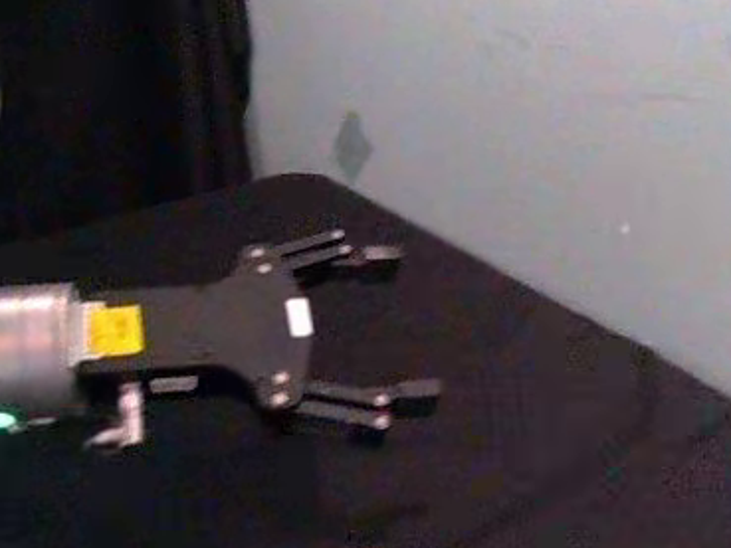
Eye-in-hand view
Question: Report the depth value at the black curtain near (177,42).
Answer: About 873 millimeters.

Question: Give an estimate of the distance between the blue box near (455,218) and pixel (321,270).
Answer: This photo doesn't show any blue box.

